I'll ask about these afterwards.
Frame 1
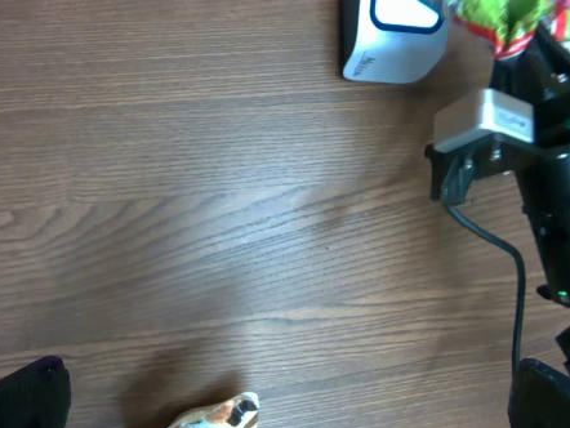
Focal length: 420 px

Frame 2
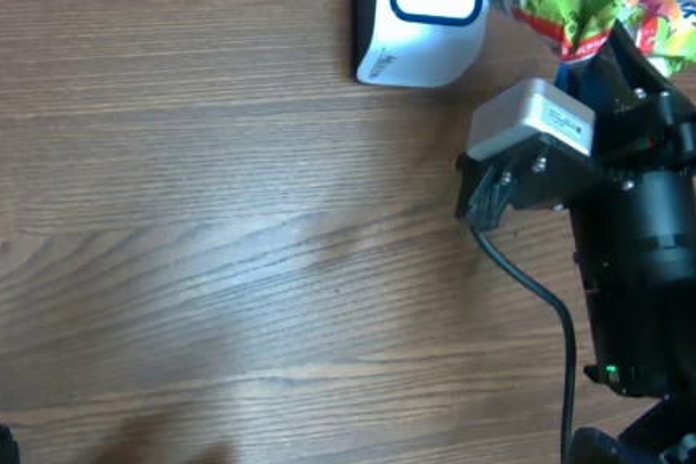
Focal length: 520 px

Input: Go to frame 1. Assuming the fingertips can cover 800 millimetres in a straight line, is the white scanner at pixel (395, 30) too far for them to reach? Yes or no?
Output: no
